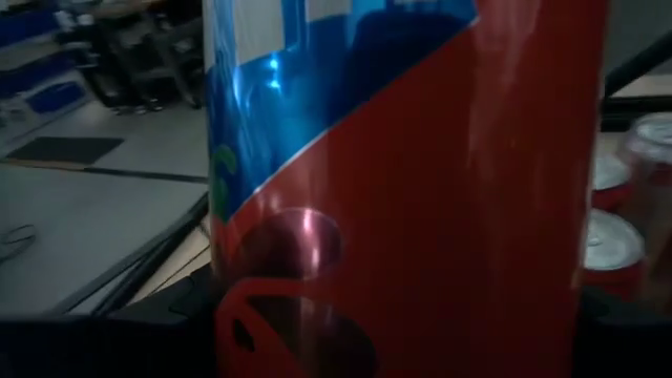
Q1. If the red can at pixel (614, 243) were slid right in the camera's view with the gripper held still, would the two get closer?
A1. no

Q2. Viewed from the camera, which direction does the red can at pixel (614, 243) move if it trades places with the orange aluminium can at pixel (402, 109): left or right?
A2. left

